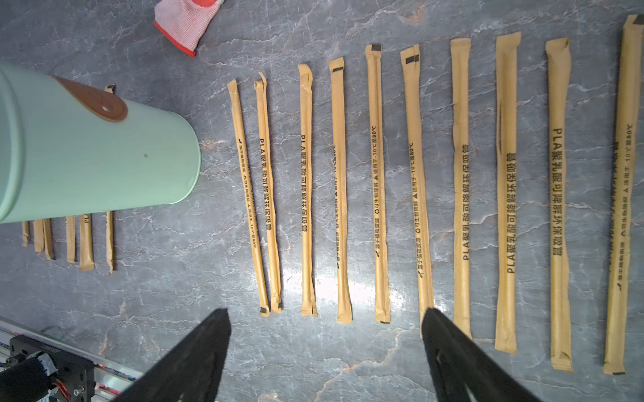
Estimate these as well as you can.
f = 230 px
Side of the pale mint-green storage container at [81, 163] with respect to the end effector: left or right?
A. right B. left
B.

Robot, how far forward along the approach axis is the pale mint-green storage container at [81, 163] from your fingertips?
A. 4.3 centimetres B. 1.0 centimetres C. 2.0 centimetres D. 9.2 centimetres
D.

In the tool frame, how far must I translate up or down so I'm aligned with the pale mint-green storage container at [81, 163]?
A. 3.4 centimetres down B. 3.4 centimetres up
B.

